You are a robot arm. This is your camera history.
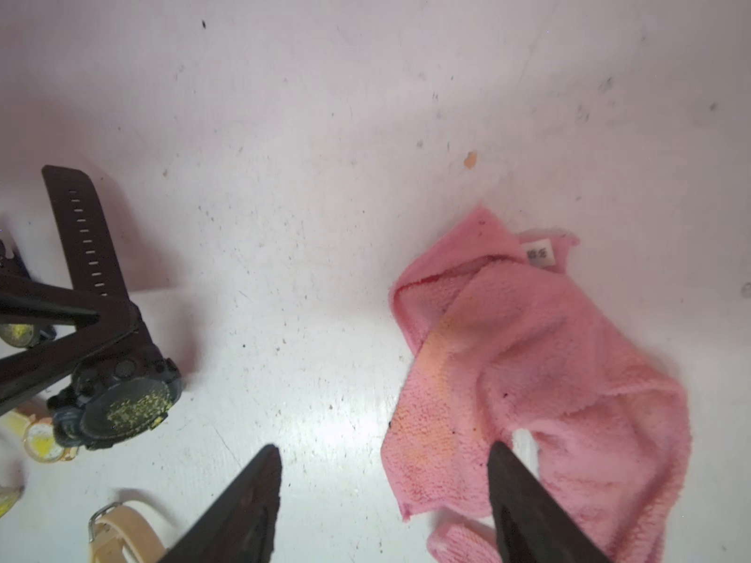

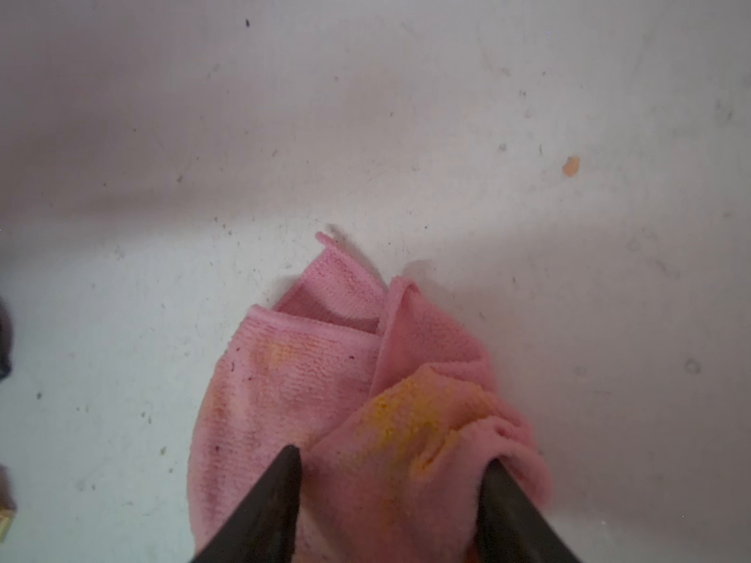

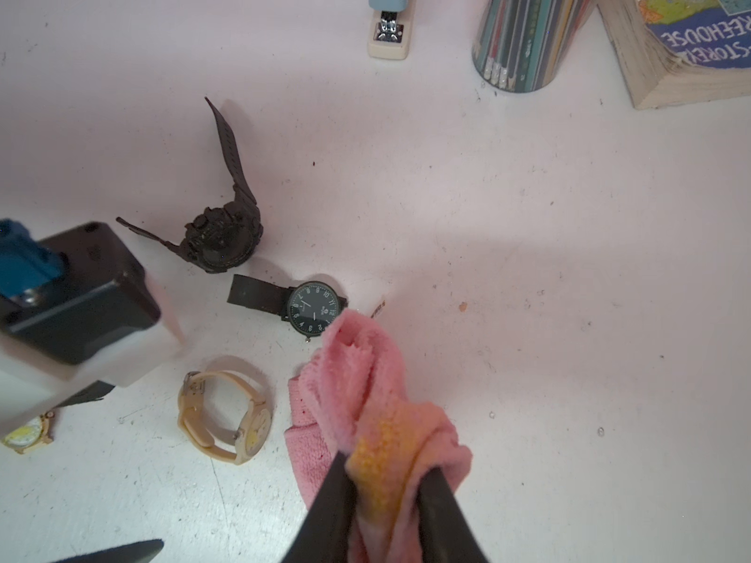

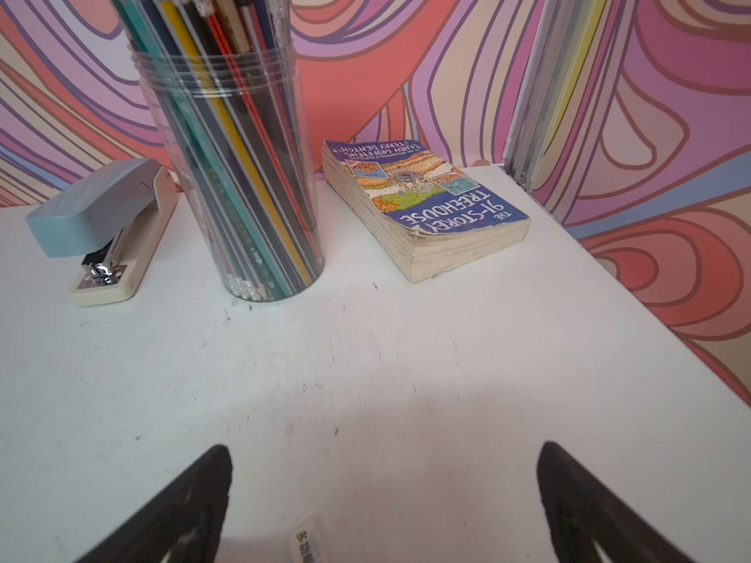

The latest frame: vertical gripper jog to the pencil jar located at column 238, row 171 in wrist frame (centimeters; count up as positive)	6.0
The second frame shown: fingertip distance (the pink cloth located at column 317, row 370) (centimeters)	4.6
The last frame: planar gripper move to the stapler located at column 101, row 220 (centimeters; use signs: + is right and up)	[-20.1, 2.5]
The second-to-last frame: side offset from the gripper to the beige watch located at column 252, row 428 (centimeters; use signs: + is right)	-9.2
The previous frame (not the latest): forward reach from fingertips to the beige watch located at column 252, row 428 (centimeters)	8.7
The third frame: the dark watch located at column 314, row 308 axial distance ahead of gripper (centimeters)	14.5
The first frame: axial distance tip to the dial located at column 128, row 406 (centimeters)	5.8
